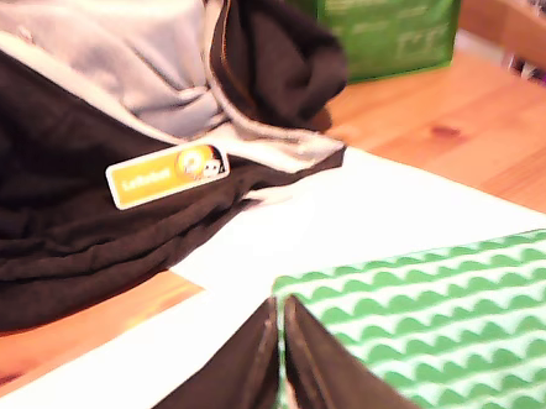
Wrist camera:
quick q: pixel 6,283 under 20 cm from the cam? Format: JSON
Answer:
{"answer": false}
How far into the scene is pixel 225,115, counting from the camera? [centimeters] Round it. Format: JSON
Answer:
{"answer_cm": 51}
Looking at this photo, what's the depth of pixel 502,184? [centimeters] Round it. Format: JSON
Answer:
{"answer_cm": 48}
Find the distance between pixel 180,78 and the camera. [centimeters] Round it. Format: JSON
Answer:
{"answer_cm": 48}
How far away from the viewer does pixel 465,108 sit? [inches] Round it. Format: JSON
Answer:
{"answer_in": 23}
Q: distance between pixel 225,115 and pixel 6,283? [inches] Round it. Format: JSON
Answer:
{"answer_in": 9}
